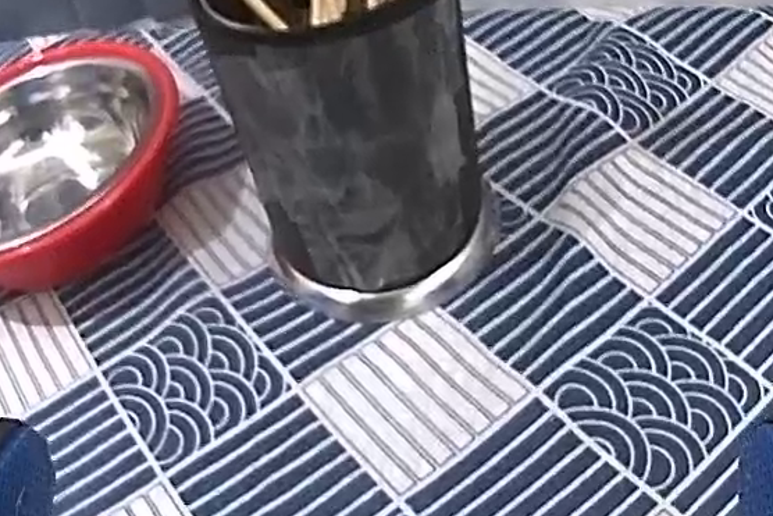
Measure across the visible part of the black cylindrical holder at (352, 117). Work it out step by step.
Actual size: about 9.6 cm
Opposite edges: (235, 129), (469, 96)
Size in the image = sqrt((469 - 235)^2 + (129 - 96)^2) = 236 px
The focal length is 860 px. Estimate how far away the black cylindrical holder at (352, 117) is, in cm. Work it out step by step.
Distance = focal length * actual size / size in the image = 860 * 9.6 / 236 = 35.0 cm
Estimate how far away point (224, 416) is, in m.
0.376
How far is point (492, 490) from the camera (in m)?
0.331
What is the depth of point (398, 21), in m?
0.304
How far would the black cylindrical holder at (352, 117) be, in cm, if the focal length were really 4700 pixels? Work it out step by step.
Distance = focal length * actual size / size in the image = 4700 * 9.6 / 236 = 191.2 cm
